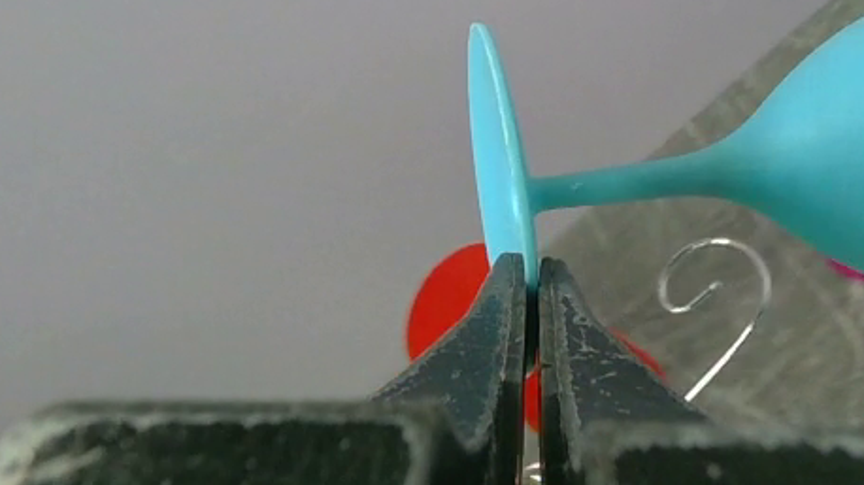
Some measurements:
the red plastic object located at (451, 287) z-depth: 37.7 cm.
